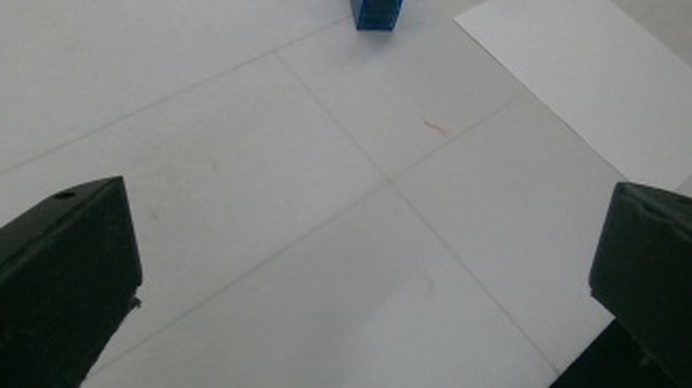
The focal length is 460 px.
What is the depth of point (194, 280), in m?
0.178
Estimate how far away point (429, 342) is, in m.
0.182
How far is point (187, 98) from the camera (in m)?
0.213
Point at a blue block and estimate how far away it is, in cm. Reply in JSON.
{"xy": [376, 5], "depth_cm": 23.8}
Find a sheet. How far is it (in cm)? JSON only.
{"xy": [599, 73], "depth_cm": 26.1}
